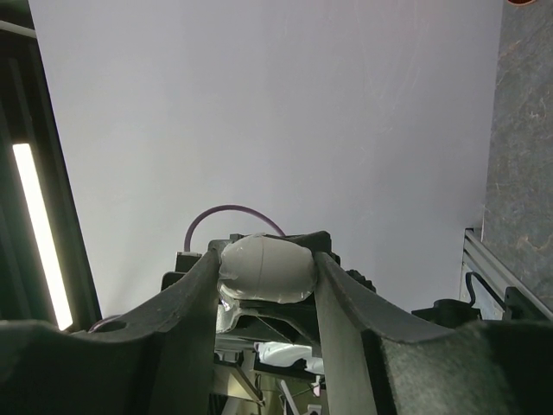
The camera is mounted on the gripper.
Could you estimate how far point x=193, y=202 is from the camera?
0.794 meters.
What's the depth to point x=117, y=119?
0.775 meters.
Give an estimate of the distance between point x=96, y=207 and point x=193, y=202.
0.271 meters.
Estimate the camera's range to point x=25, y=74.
2.167 meters.
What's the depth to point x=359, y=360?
0.076 meters.
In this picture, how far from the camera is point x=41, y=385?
0.038 meters.
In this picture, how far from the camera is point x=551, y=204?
0.400 meters.
